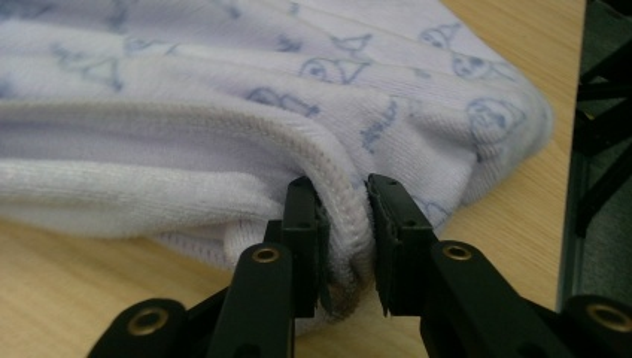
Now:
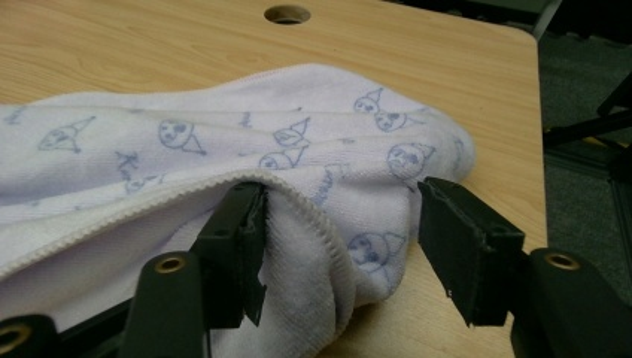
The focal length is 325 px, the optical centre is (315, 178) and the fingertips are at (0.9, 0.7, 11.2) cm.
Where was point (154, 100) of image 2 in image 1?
out of view
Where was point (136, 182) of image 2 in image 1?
[139, 40]
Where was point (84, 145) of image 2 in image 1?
out of view
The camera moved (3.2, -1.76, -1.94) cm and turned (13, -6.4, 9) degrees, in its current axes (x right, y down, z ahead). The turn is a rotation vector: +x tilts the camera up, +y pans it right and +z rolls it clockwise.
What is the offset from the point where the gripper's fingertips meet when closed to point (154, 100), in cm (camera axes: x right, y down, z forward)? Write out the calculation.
Same point in image 1: out of view, so can't triangulate
Estimated depth ≈ 22.2 cm
Right of the camera = (x - centre x) × depth / focal length = (154 - 315) × 22.2 / 325 = -11.0 cm
Down from the camera = (y - centre y) × depth / focal length = (100 - 178) × 22.2 / 325 = -5.3 cm
From the fingertips = (right, down, depth) - fingertips = (-11.0, -5.3, 22.2) - (0.9, 0.7, 11.2) = (-11.9, -6.0, 11.0) cm
Between the fingers? no
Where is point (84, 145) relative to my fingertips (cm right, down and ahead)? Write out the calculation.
Same point in image 1: out of view, so can't triangulate
Estimated depth ≈ 16.6 cm
Right of the camera = (x - centre x) × depth / focal length = (84 - 315) × 16.6 / 325 = -11.8 cm
Down from the camera = (y - centre y) × depth / focal length = (145 - 178) × 16.6 / 325 = -1.7 cm
From the fingertips = (right, down, depth) - fingertips = (-11.8, -1.7, 16.6) - (0.9, 0.7, 11.2) = (-12.7, -2.4, 5.4) cm
Between the fingers? no
